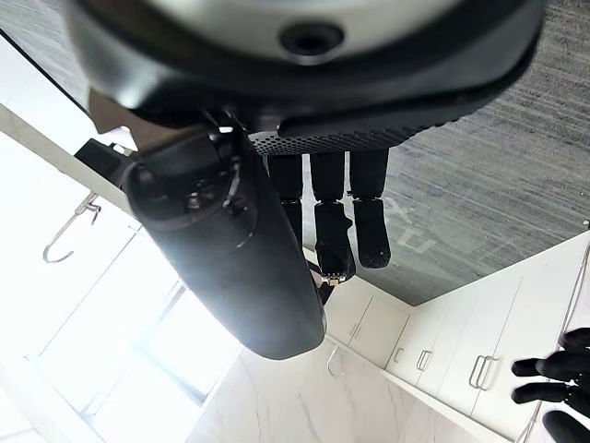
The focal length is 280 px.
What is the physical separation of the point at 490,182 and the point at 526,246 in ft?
1.343

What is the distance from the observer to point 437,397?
146.2 cm

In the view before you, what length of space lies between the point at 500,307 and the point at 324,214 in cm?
148.7

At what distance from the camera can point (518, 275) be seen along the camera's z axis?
4.019 ft

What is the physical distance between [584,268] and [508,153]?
0.430 m

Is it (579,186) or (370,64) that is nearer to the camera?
(370,64)

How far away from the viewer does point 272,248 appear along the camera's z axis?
67mm

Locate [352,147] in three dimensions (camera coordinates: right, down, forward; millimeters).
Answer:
(23, -33, 110)

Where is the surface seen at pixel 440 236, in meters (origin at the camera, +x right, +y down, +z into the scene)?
(0.765, 0.033, 1.453)

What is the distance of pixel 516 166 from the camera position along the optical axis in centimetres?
86.1

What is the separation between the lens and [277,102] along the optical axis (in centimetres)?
5.0

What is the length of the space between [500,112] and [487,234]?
65.9 centimetres

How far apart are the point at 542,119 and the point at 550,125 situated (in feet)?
0.085

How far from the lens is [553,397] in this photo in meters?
0.289

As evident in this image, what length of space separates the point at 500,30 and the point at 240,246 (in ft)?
0.195

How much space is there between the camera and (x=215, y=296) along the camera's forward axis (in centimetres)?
7.0

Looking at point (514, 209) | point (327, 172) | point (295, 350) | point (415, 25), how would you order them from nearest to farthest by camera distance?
1. point (415, 25)
2. point (295, 350)
3. point (327, 172)
4. point (514, 209)

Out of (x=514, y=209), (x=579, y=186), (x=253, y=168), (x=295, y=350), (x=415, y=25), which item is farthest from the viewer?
(x=514, y=209)

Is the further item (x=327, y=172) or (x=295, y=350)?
(x=327, y=172)

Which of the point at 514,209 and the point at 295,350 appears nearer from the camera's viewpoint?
the point at 295,350

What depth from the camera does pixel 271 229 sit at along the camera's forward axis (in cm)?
6.6

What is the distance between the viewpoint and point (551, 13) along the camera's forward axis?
1.736 feet

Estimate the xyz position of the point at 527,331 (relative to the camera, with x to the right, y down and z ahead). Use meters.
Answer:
(0.842, 0.365, 0.995)
